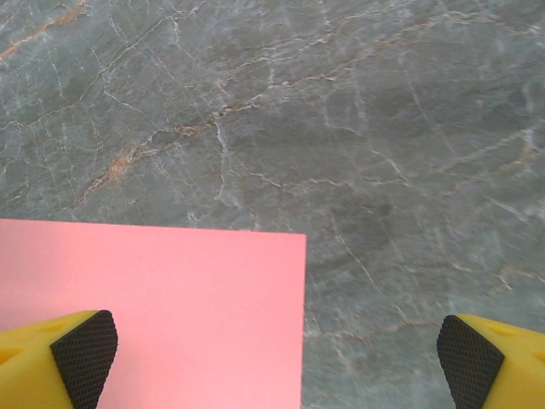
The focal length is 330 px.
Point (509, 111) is 0.000 m above the work surface.
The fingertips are 0.063 m off the work surface.
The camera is 0.156 m above the work surface.
